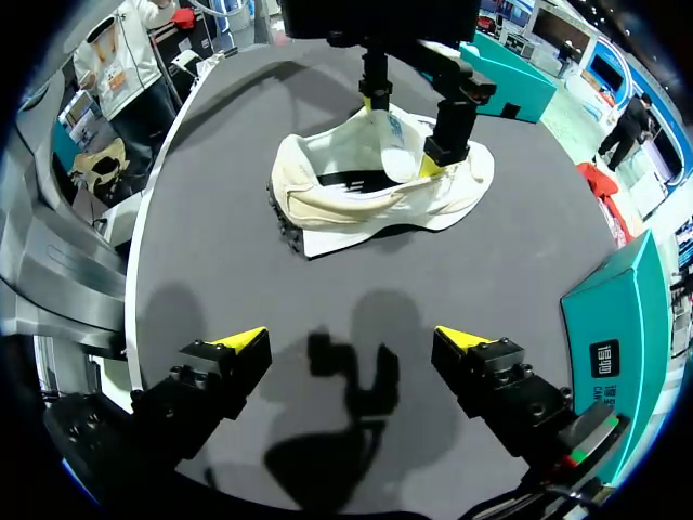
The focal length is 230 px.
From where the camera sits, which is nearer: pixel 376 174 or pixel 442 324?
pixel 442 324

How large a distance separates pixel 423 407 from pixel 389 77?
615mm

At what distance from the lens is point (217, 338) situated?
0.699 ft

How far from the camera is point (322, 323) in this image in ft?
0.737

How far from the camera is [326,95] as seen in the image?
0.381 m

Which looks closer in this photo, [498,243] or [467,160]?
[467,160]

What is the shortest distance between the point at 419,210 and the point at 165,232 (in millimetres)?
356

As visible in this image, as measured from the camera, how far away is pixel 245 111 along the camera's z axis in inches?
14.58

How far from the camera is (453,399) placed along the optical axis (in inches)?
7.48

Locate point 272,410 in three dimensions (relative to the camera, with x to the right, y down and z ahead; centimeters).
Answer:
(-8.2, 16.8, 18.6)

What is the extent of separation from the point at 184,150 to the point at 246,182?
0.692ft

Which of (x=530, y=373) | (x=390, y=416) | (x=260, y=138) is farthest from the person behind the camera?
(x=260, y=138)

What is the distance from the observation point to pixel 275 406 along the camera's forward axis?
0.615ft

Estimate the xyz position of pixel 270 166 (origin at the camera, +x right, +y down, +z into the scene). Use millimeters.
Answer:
(-118, -120, 305)

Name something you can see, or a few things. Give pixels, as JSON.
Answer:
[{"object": "shoe", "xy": [379, 184]}]

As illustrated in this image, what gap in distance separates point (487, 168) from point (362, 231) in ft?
0.578

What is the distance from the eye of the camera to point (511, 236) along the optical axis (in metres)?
0.265

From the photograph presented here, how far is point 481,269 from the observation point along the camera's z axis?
0.248m
